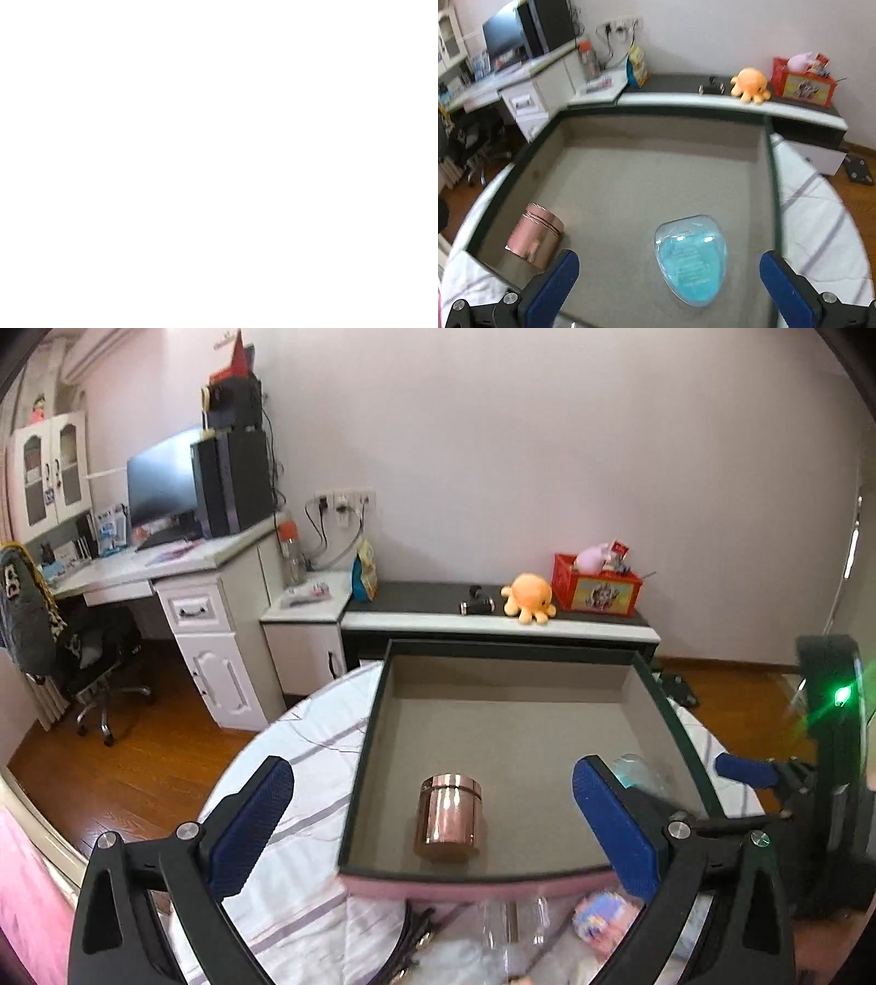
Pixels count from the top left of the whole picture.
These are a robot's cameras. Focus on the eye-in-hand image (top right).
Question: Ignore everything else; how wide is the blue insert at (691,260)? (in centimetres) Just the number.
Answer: 5.9

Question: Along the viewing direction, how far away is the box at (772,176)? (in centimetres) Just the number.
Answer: 17.1

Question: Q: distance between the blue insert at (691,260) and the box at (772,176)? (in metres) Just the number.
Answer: 0.100

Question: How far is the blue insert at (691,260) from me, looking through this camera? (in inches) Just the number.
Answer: 6.9

